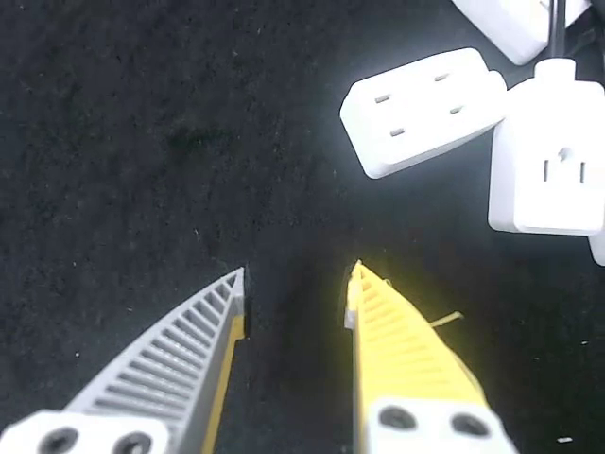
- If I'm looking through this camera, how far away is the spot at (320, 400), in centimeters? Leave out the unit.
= 14.3
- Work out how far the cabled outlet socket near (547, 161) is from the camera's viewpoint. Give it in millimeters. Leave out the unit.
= 133
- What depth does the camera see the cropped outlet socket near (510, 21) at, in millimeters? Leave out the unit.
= 146
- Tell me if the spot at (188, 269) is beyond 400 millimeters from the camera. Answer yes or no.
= No.
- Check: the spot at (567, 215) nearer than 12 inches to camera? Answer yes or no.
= Yes.
